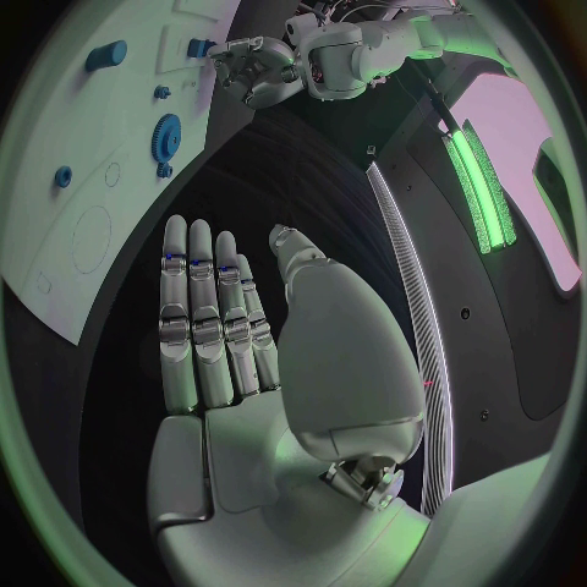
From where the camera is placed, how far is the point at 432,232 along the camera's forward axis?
135.6 centimetres

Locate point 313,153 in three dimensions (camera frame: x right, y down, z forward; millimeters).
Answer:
(269, -1238, 1562)

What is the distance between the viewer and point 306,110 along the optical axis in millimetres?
1936

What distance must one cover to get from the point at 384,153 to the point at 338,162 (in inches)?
50.48

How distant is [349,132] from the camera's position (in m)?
2.250

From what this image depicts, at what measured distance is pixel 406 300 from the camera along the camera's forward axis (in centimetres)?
161.6

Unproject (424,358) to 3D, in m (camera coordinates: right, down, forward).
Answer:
(1.306, 0.508, 1.218)

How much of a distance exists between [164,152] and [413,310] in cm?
204.0

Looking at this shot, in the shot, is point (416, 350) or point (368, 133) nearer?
point (416, 350)

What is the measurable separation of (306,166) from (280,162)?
329mm

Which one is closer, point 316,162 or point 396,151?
point 316,162

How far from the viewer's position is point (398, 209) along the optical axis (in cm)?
193.8

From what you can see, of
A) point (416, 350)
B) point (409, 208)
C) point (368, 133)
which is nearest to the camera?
point (416, 350)

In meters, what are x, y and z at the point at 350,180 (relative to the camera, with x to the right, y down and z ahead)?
(0.818, -1.212, 1.924)

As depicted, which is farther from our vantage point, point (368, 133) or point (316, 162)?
point (368, 133)

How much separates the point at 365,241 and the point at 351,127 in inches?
82.12

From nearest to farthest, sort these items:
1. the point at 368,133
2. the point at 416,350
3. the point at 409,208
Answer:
1. the point at 416,350
2. the point at 409,208
3. the point at 368,133

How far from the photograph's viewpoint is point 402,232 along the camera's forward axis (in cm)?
181.0

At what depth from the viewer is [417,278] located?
4.967 ft

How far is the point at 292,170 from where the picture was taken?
1140mm

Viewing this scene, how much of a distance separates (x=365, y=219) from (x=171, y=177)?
6.050 ft

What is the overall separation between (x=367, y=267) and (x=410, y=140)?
2151mm

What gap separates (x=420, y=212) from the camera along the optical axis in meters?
1.546
